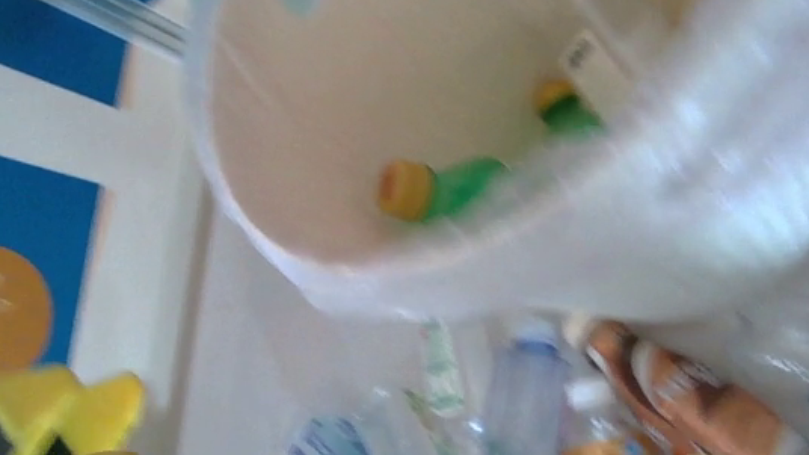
Prompt: The yellow cap at <406, 186> width?
a) 2.2 inches
b) 0.7 inches
c) 1.2 inches
d) 0.4 inches
Response: c) 1.2 inches

Prompt: From this vantage point, how far off is the yellow cap at <406, 186>?
a) 13.6 inches
b) 6.7 inches
c) 3.4 inches
Response: a) 13.6 inches

